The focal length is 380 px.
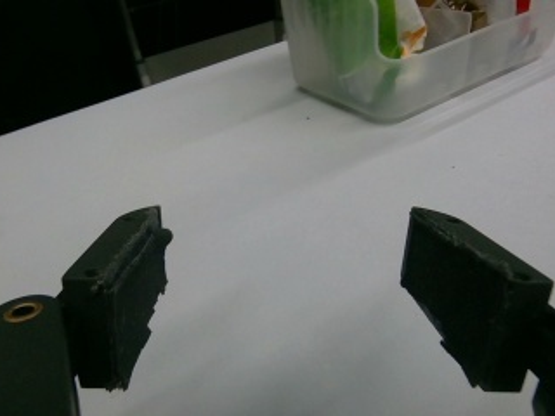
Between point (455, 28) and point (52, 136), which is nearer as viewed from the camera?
point (455, 28)

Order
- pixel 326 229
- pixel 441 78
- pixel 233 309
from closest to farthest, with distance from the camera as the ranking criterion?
pixel 233 309
pixel 326 229
pixel 441 78

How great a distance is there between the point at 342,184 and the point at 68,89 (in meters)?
1.462

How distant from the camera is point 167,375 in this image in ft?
0.506

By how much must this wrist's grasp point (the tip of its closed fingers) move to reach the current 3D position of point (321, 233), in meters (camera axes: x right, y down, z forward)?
(0.023, 0.006, 0.099)

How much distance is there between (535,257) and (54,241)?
0.266 meters

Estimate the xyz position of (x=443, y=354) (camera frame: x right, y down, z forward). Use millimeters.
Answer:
(65, 58, 153)

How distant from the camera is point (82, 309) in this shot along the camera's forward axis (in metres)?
0.066

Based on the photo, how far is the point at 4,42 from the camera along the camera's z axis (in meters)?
1.274

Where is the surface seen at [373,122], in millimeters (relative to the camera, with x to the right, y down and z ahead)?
(75, -68, 303)

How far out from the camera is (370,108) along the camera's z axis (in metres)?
0.296

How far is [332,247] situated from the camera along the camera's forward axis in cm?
20.3

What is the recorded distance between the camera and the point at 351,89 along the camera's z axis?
0.302 metres

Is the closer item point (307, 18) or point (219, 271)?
point (219, 271)

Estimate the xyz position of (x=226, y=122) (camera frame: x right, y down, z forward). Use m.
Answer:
(-0.046, -0.076, 0.331)

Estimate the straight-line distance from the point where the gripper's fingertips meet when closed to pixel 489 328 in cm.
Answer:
5.8

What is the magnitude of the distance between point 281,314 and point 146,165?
0.574ft

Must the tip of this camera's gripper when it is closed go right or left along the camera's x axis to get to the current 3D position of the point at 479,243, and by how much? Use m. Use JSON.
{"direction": "right", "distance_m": 0.041}

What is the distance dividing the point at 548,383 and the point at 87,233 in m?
0.235

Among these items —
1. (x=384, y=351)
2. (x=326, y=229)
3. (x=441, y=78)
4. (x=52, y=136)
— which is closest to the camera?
(x=384, y=351)

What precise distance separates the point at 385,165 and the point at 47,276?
0.220 meters

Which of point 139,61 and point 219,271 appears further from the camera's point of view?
point 139,61

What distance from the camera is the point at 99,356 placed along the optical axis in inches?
2.69

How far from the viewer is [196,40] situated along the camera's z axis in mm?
1796

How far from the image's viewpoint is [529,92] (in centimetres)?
31.8

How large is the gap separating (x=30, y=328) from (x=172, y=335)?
0.386 ft

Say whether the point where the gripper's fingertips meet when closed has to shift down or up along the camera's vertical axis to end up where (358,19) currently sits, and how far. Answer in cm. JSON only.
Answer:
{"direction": "up", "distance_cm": 13.8}
